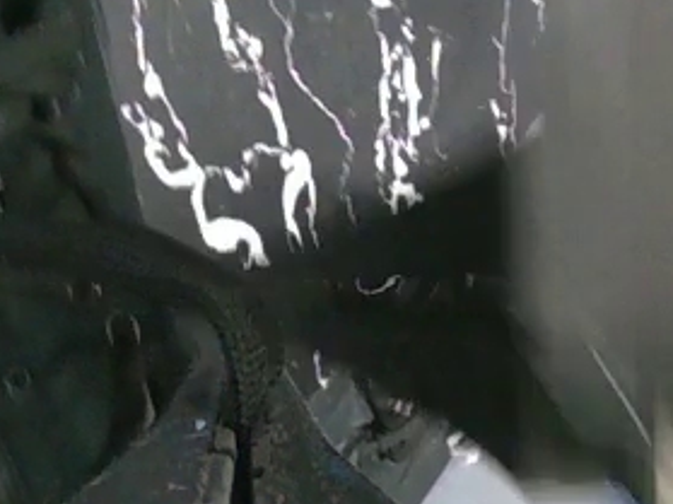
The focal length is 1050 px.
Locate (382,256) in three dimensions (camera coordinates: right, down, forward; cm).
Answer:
(0.7, 0.1, 17.4)

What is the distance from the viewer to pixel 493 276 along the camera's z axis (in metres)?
0.147

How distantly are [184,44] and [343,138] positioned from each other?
108mm

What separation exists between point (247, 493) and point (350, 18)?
0.363 meters

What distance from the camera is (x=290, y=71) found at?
0.408 metres

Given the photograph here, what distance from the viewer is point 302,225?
0.436m

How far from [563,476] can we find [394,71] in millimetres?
353

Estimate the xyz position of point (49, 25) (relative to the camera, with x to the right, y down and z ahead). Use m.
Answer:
(-0.071, -0.056, 0.252)

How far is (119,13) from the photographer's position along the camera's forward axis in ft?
1.082

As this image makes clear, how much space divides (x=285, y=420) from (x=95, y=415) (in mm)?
186

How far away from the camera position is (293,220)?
429 mm

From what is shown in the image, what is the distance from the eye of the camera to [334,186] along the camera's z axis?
44.8cm

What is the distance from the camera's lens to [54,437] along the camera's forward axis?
0.929 ft

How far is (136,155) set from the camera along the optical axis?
13.76 inches

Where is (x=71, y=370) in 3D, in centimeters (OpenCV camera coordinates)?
(-7.1, 3.1, 27.5)

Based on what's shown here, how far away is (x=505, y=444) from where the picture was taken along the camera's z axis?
0.146 m
